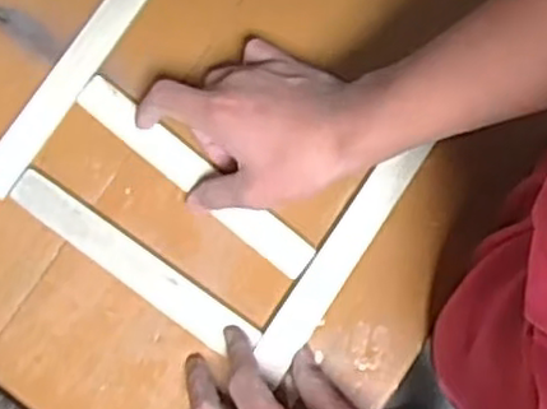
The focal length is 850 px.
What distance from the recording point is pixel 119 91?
0.618 meters

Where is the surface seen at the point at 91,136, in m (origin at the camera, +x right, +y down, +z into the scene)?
(-0.133, -0.049, 0.619)

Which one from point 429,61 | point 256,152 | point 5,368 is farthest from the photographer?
point 5,368

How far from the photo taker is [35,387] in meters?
0.592

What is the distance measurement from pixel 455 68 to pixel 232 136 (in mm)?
154

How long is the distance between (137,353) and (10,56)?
238 millimetres

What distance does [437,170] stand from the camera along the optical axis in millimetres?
610

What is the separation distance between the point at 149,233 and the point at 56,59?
0.497ft

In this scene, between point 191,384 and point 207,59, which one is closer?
point 191,384

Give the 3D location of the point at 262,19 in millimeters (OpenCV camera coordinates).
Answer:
(-9, -140, 641)

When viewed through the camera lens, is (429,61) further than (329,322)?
No

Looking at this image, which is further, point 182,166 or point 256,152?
point 182,166

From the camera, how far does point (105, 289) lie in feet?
1.997

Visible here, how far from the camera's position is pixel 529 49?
1.403 ft

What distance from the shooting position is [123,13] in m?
0.626

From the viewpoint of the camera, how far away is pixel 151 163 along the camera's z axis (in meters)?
0.615

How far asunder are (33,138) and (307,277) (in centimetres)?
22.3

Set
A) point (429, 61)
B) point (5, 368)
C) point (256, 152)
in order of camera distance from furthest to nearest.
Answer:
point (5, 368), point (256, 152), point (429, 61)

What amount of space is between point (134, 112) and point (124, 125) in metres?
0.016

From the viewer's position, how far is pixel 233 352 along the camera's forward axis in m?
0.570

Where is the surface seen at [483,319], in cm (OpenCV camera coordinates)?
(12.0, 6.5, 49.7)

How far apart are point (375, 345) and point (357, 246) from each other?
2.75 inches

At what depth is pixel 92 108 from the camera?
617 mm
